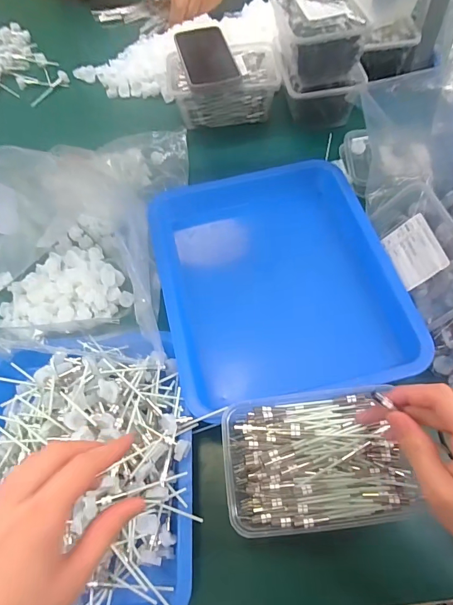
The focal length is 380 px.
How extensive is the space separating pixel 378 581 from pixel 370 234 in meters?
0.381

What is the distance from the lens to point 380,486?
0.287m

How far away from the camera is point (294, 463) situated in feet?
0.980

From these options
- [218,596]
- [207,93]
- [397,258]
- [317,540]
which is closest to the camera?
[218,596]

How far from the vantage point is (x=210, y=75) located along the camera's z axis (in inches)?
24.44

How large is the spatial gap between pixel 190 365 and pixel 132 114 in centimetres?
53.0

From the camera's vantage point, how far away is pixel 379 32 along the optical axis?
2.266 ft

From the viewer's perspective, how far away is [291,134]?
2.175 feet

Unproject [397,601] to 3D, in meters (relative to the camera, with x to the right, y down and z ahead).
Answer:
(0.160, 0.280, 0.298)

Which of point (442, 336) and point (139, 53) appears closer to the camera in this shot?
point (442, 336)

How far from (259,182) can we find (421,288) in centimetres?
26.0

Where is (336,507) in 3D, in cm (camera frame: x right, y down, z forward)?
(9.1, 16.9, 27.9)

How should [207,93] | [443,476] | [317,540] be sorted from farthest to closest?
1. [207,93]
2. [317,540]
3. [443,476]

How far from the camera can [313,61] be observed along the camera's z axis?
0.598 meters

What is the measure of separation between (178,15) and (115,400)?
738 mm

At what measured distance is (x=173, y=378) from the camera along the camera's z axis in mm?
394

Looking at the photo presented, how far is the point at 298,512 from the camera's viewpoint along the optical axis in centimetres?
27.7

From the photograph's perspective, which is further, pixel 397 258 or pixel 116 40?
pixel 116 40

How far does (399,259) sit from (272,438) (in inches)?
10.58

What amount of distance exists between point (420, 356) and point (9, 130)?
2.462 feet

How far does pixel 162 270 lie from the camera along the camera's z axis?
0.463 meters

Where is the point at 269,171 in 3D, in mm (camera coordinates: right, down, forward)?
(62, -171, 558)

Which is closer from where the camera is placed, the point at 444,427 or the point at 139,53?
the point at 444,427
